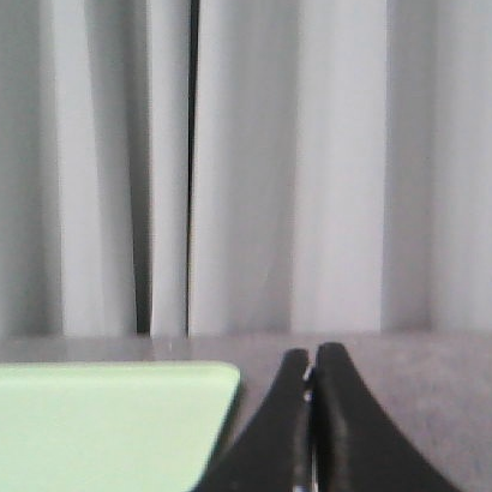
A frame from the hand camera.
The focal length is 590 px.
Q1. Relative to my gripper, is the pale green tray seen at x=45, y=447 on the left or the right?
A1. Left, I think.

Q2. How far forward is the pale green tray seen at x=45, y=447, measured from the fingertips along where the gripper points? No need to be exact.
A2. About 24 cm.

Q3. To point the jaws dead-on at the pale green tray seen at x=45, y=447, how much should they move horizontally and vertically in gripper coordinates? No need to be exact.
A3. It's 19 cm to the left and 22 cm down.

